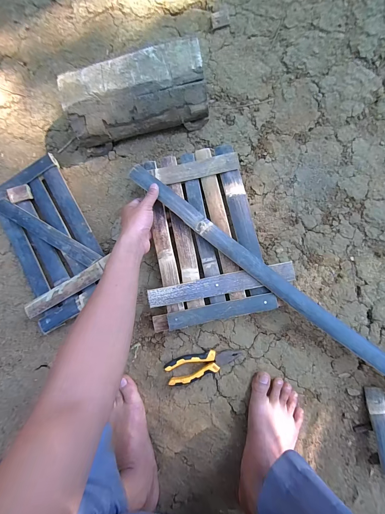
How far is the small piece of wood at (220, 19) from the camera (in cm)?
56.7
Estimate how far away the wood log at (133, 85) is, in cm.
51.1
